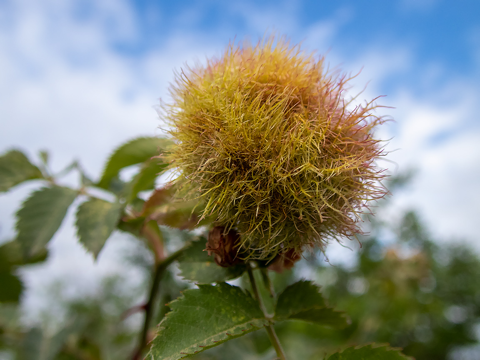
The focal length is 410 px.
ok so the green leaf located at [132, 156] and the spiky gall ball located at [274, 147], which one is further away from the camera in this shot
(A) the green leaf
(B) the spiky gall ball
(A) the green leaf
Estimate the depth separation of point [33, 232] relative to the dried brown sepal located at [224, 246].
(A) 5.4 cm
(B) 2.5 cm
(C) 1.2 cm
(B) 2.5 cm
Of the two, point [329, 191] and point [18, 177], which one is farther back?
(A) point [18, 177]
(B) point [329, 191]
(A) point [18, 177]
